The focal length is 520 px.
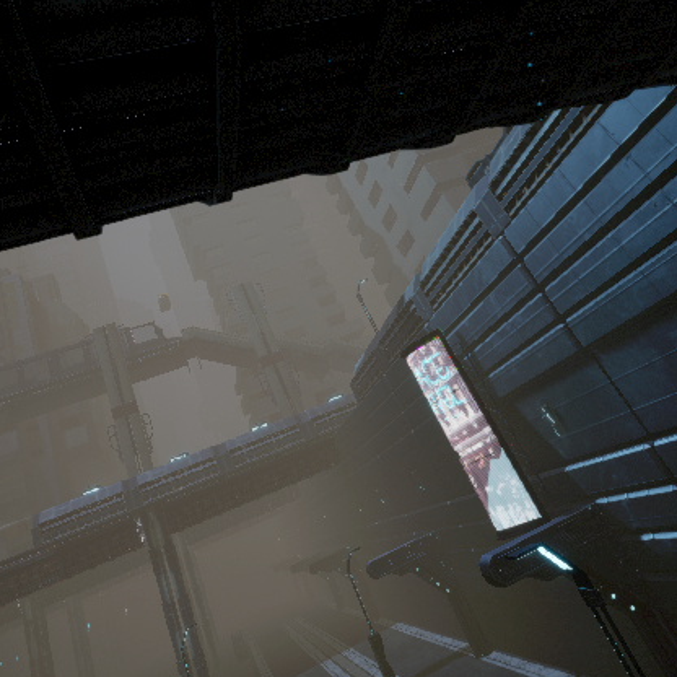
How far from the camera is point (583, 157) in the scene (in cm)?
1161

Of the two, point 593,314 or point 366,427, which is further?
point 366,427

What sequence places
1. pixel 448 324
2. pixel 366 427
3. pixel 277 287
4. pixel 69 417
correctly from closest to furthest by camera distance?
1. pixel 448 324
2. pixel 366 427
3. pixel 69 417
4. pixel 277 287

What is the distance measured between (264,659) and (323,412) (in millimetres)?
21697

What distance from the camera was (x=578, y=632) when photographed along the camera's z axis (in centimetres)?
1909

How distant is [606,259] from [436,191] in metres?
31.5

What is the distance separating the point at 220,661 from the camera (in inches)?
2070

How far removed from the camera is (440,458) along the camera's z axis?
23.8 metres

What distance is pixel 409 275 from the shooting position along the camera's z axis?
49.8 meters

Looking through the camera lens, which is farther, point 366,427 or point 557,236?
point 366,427

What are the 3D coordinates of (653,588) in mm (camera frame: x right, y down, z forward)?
(7592, 5966, 14926)

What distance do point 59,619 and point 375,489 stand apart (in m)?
70.7

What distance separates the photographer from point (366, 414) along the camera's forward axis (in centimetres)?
2977

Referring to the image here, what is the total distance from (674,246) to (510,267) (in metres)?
4.73

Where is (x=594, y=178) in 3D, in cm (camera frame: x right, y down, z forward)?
(547, -354, 1165)

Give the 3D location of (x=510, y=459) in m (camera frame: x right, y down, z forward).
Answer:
(5.21, 3.62, 17.76)

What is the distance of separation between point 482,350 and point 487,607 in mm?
12995

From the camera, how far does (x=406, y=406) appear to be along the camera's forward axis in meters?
25.0

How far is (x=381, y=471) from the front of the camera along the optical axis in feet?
101

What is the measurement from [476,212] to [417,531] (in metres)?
19.1

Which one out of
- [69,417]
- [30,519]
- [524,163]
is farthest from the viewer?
[69,417]

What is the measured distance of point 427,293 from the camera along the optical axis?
20.4 meters

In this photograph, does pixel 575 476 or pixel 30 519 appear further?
pixel 30 519
